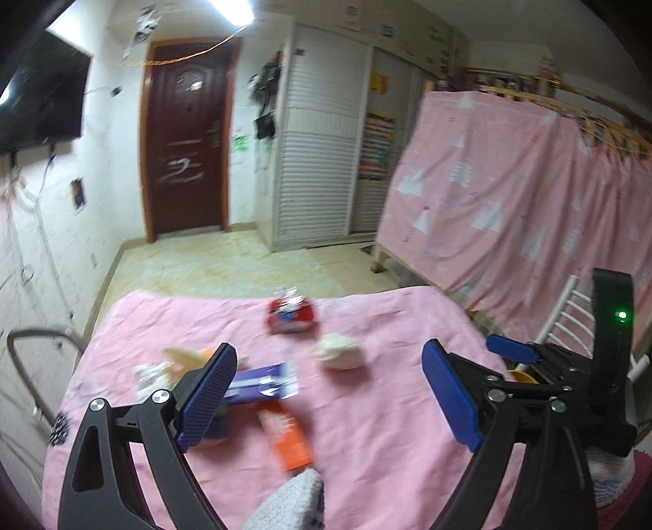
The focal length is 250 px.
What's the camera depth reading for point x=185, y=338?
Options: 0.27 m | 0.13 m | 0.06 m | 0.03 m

0.27 m

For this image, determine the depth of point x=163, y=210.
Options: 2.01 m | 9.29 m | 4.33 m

2.01 m

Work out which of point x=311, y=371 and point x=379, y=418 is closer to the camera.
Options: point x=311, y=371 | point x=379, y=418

point x=379, y=418

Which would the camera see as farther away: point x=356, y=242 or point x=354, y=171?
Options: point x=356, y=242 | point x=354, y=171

point x=356, y=242

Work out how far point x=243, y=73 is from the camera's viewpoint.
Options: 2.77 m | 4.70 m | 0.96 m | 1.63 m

1.63 m

